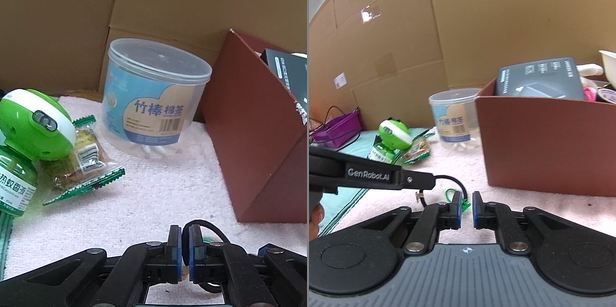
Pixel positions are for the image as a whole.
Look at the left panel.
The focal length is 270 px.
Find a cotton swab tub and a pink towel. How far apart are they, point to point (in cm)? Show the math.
Cotton swab tub: pixel (150, 95), depth ≈ 20.1 cm
Pink towel: pixel (154, 204), depth ≈ 20.9 cm
Offset in the image plane ≈ 8.4 cm
Depth offset = 20.9 - 20.1 = 0.8 cm
Straight-line distance = √(offset in the image plane² + depth offset²) = √(8.4² + 0.8²) = 8.4 cm
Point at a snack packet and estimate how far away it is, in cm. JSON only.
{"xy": [87, 157], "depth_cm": 19.0}
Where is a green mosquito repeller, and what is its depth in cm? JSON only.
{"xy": [27, 138], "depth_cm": 14.3}
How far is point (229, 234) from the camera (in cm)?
20.7
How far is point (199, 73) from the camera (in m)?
0.215
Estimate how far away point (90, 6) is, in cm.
23.6
